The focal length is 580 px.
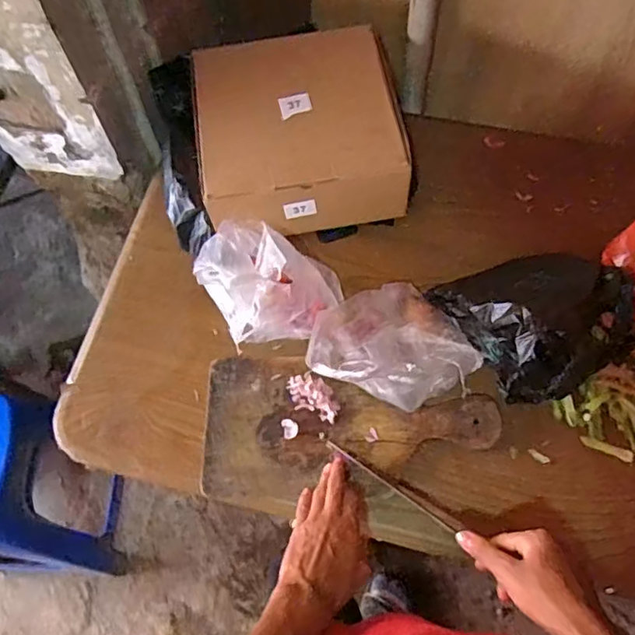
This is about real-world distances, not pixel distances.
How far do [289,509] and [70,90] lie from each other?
22.44 inches

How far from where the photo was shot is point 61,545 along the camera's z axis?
1096mm

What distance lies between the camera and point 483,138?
0.855 metres

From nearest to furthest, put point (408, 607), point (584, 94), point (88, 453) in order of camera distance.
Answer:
point (88, 453) → point (584, 94) → point (408, 607)

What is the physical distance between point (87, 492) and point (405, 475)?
3.235 feet

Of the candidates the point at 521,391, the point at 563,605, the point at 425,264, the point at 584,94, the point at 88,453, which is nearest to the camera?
the point at 563,605

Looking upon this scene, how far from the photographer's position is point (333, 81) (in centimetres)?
76.7

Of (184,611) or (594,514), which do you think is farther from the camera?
(184,611)

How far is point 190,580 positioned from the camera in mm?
1313

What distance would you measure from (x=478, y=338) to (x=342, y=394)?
0.595 ft

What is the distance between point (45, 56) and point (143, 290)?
11.83 inches

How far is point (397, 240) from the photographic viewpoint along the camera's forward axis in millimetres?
824

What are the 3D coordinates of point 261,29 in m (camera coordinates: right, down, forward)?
(-0.089, -0.462, 0.927)

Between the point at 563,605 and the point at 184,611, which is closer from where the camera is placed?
the point at 563,605

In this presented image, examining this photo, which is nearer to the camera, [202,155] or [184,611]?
[202,155]

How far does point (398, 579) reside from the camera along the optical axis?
1279mm

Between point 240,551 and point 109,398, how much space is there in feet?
2.333

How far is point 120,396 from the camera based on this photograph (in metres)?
0.735

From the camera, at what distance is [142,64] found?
792mm

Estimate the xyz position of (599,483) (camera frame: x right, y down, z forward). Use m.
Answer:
(0.331, 0.195, 0.677)

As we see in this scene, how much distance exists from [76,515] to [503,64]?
131.1 centimetres

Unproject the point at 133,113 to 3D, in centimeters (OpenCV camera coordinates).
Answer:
(-26.4, -29.3, 82.9)

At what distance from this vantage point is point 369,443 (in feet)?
2.241
